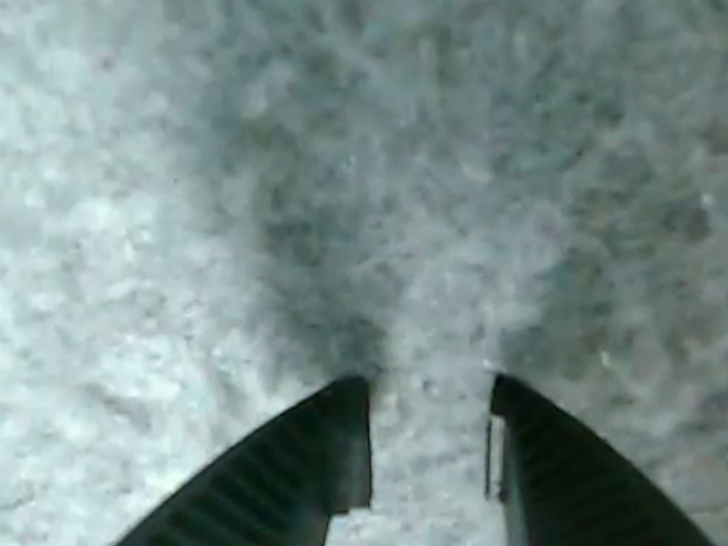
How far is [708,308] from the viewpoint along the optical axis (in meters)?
0.109

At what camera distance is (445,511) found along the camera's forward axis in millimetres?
141

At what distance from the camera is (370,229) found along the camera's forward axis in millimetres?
100

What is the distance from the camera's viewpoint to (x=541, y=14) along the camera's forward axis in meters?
0.081

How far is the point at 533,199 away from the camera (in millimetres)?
97

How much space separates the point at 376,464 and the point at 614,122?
0.065 m

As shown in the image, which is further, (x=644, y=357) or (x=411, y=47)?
(x=644, y=357)

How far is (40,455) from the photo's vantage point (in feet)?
0.423

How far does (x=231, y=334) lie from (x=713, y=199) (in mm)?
62

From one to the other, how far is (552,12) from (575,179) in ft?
0.068

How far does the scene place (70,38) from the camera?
84mm

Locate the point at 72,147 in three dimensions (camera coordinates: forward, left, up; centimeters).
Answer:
(9.2, 3.1, 1.3)

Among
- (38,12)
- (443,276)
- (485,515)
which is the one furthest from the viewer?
(485,515)

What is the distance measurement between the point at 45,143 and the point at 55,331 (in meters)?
0.029

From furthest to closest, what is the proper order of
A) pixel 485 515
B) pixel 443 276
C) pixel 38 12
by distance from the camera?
pixel 485 515 > pixel 443 276 > pixel 38 12

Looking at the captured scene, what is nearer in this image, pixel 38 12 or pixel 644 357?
pixel 38 12

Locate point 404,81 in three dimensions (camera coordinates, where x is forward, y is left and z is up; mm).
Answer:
(86, -4, 20)

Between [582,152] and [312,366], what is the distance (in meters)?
0.047

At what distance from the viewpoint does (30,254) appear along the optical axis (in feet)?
0.335

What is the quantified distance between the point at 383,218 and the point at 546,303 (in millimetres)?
25

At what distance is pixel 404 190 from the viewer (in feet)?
0.314

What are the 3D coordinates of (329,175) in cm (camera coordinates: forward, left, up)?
(9.4, 0.4, 1.1)

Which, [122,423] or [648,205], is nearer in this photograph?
[648,205]
